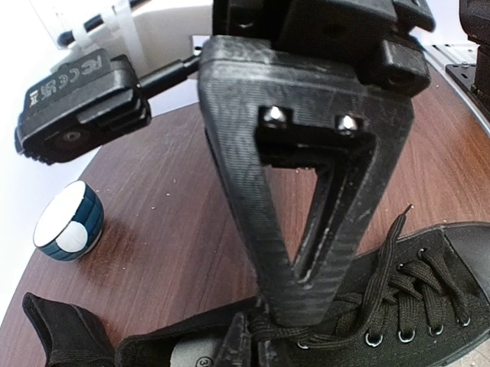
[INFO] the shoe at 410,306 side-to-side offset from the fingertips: Right: 75mm.
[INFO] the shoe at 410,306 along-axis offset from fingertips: 5mm.
